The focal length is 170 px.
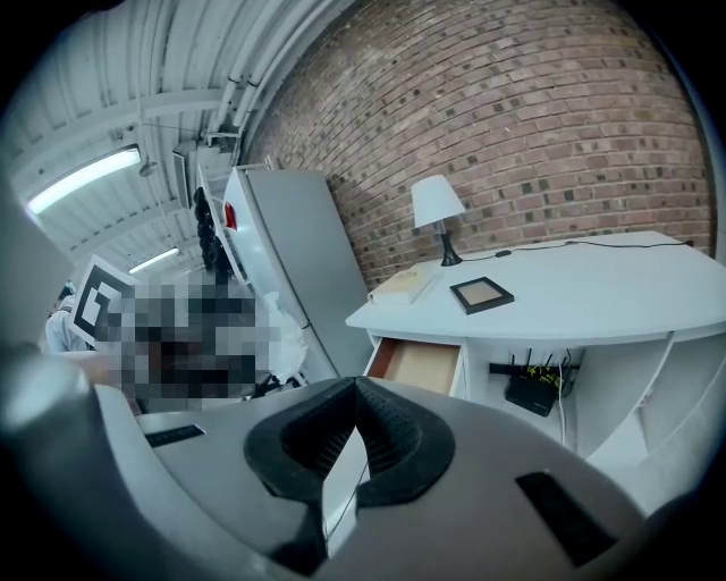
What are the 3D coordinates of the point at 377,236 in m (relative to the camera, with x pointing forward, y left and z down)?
(1.039, -0.099, -0.333)

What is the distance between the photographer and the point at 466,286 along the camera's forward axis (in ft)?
1.422

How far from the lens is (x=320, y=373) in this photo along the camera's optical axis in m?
1.038

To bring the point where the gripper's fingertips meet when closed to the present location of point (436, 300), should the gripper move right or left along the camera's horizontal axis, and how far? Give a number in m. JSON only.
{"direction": "right", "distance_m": 0.218}

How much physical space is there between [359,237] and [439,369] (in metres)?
0.918

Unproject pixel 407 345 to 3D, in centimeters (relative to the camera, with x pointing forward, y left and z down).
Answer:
(64.1, -18.2, 21.7)

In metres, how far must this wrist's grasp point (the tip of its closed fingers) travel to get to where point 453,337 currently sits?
0.369

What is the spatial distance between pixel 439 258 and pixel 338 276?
0.582 meters

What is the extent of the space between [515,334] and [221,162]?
2825 millimetres

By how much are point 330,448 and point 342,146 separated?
1.272 meters

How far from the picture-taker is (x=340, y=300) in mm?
1018

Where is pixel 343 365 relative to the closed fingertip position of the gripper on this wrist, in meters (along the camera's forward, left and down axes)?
(0.877, 0.102, 0.406)

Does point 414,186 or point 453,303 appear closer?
point 453,303

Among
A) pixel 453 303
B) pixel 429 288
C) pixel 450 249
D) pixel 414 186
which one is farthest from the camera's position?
pixel 450 249

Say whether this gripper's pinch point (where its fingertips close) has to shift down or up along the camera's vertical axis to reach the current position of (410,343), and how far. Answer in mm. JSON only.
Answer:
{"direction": "down", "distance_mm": 155}

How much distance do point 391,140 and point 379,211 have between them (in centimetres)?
39.7

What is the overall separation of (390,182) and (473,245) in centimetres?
53.9

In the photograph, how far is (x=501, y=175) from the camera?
514 mm

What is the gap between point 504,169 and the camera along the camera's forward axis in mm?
498

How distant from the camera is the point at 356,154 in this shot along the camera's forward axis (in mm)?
858

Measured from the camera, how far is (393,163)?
77.3 centimetres

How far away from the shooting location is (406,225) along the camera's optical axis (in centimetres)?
89.3

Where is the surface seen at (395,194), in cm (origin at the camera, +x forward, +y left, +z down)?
(85.0, -18.4, -51.7)

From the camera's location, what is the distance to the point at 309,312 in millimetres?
856

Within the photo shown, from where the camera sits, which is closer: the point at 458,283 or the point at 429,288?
the point at 458,283

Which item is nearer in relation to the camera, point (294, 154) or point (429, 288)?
point (429, 288)

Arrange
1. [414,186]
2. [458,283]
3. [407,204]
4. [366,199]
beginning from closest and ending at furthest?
[458,283]
[414,186]
[407,204]
[366,199]
